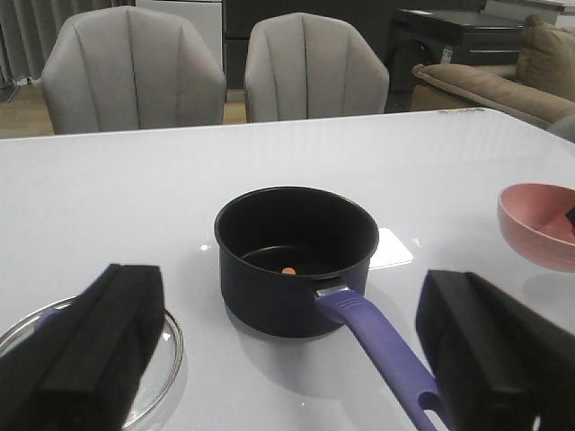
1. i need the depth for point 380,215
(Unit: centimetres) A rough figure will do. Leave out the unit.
65
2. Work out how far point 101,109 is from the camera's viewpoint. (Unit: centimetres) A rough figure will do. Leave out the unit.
128
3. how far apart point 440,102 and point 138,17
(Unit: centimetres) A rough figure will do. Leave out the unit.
121
